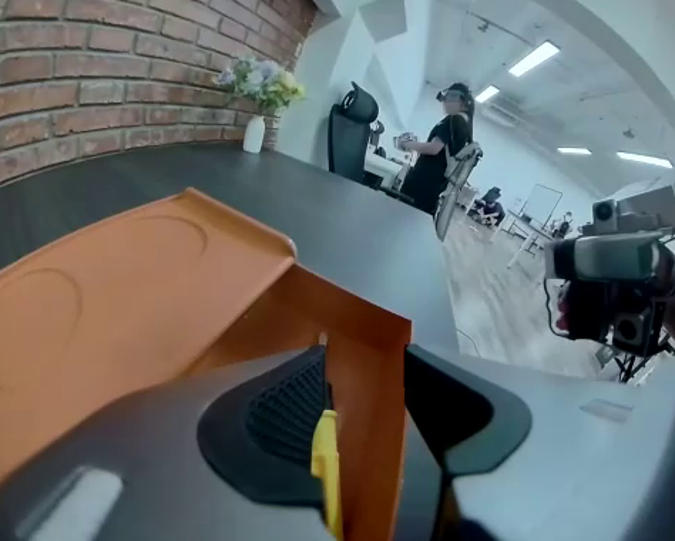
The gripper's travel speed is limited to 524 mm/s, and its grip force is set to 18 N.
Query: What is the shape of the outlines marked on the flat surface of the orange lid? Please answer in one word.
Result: Round
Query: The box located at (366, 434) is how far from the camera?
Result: 5.6 in.
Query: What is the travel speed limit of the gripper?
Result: The travel speed limit of the gripper is 524 mm/s.
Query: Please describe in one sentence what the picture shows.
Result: The picture shows a gripper above an open orange container on a dark table beside a brick wall, with a person standing in a bright room in the background.
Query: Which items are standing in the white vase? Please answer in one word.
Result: Flowers
